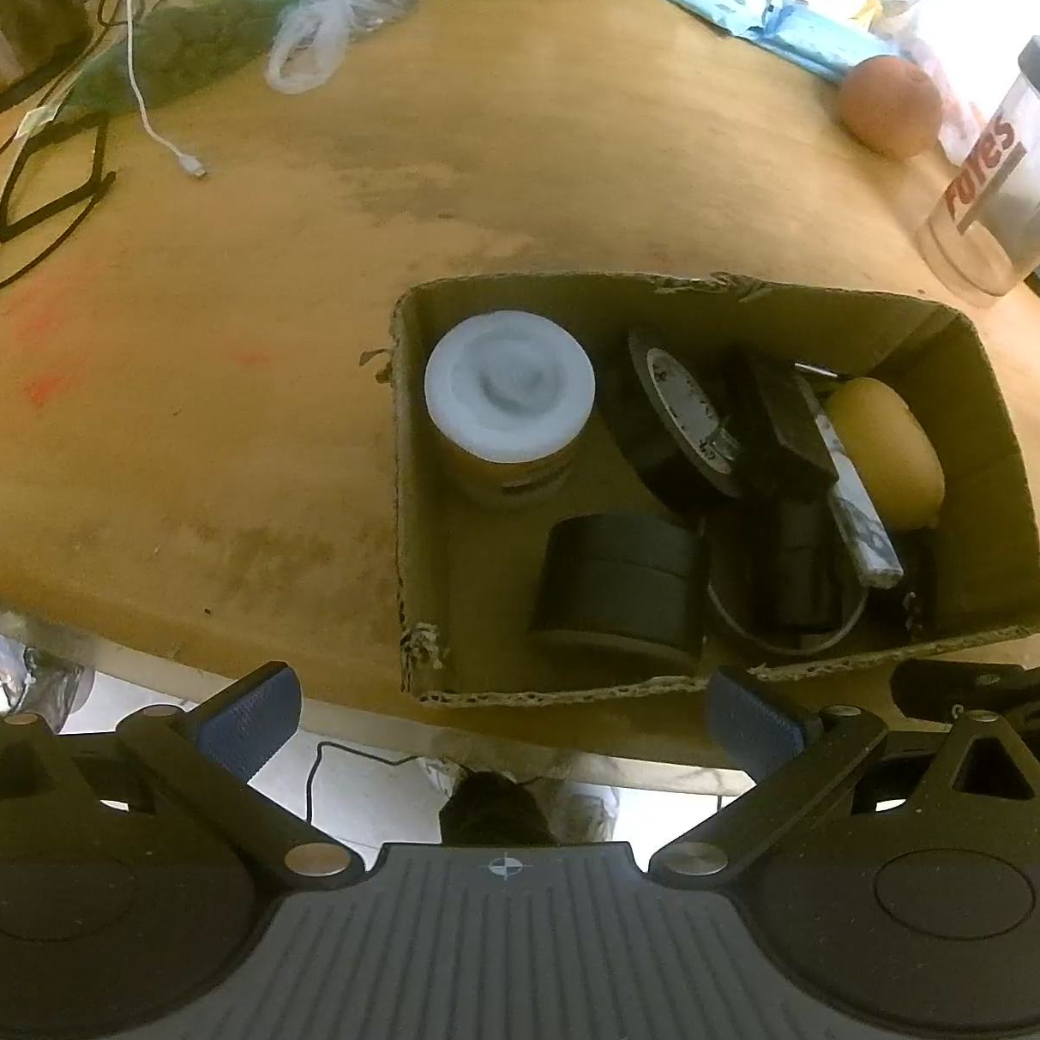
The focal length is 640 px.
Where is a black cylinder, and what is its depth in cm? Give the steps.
Pixel: (617, 579)
Edges: (542, 568), (703, 596)
Span in pixels = sqrt((703 - 542)^2 + (596 - 568)^2) = 163 px
Actual span: about 5.2 cm
Depth = focal length * actual span / span in pixels = 640 * 5.2 / 163 = 20.4 cm
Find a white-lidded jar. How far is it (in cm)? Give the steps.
Pixel: (508, 399)
Edges: (437, 429), (594, 381)
Span in pixels = sqrt((594 - 437)^2 + (429 - 381)^2) = 164 px
Actual span: about 5.3 cm
Depth = focal length * actual span / span in pixels = 640 * 5.3 / 164 = 20.7 cm
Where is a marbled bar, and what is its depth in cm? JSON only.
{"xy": [861, 518], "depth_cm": 19.5}
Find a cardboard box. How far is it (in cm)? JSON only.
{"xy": [998, 433], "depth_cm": 19.7}
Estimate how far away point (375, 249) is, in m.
0.29
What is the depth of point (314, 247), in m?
0.29
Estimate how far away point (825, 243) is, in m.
0.31
